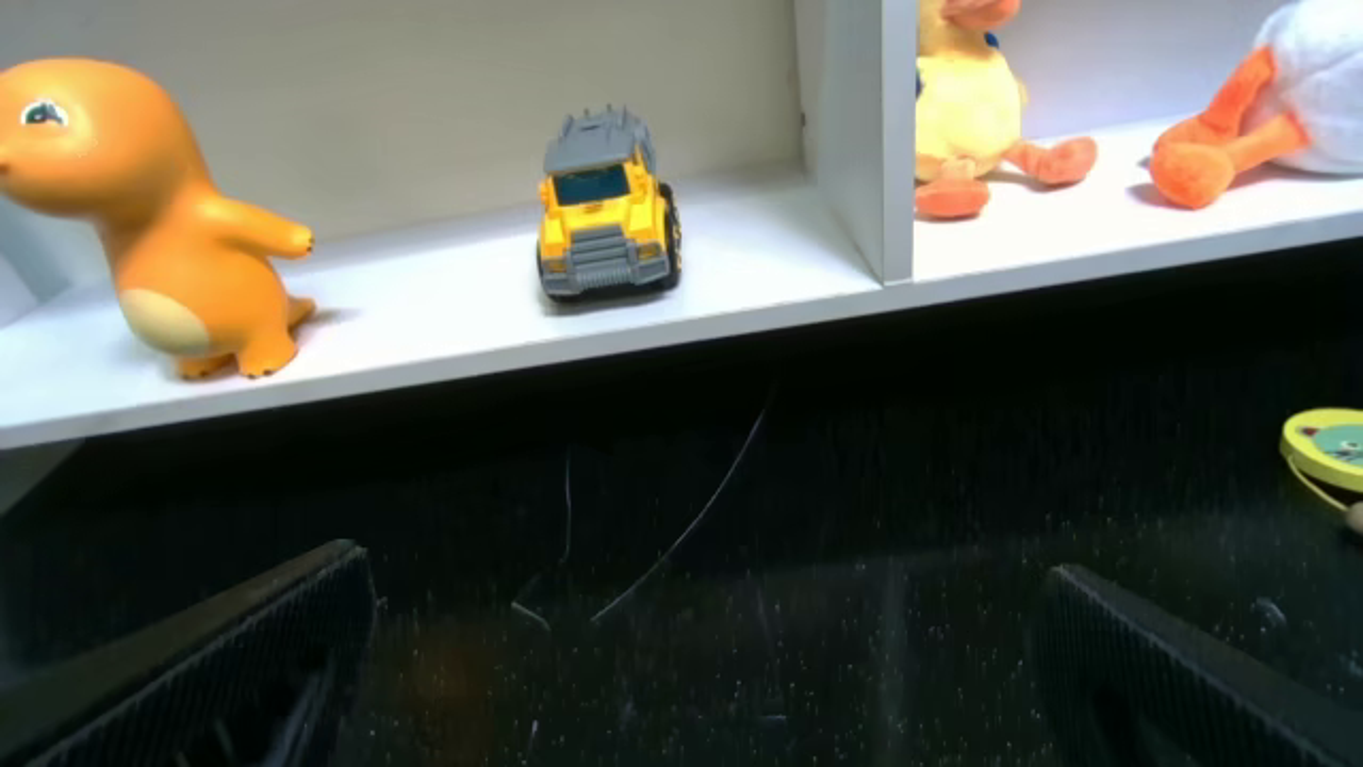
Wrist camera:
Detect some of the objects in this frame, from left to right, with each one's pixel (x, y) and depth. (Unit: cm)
orange dinosaur toy: [96, 141], 25.0 cm
yellow toy truck: [608, 222], 29.0 cm
yellow duck plush toy: [970, 105], 32.8 cm
white plush toy: [1295, 101], 28.4 cm
green round toy: [1321, 446], 27.5 cm

